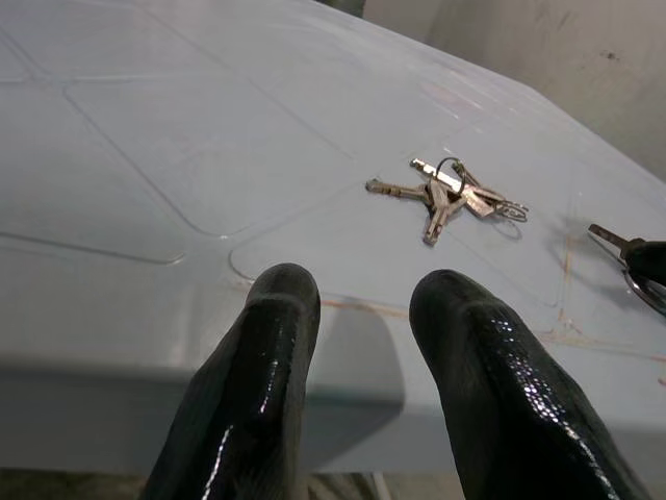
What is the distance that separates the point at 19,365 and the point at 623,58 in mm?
1097

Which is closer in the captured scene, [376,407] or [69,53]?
[376,407]

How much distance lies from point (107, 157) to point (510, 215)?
8.78 inches

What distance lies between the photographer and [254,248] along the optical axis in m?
0.150

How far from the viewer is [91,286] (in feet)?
0.364

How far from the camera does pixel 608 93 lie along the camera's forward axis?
871 millimetres

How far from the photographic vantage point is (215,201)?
164mm

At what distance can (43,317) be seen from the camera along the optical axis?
0.099m

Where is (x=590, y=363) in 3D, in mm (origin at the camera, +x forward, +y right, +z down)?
(178, 107, 47)

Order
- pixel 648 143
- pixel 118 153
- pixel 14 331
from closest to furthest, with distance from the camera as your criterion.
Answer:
1. pixel 14 331
2. pixel 118 153
3. pixel 648 143

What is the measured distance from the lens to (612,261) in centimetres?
27.6

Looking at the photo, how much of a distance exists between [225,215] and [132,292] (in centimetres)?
5.2

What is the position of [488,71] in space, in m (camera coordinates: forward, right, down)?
(0.780, 0.282, -0.337)

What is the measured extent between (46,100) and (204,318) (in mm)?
133

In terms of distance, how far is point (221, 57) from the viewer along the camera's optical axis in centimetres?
30.5

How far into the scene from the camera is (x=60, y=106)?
176 mm

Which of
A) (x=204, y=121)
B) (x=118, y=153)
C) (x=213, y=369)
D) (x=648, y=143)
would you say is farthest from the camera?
(x=648, y=143)

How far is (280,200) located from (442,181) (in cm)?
11.3

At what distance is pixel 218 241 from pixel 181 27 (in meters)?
0.263

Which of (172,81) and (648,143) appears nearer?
(172,81)

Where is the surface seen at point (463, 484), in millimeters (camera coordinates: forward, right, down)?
(77, 23, 43)

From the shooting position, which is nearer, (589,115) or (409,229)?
(409,229)

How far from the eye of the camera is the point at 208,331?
114 mm
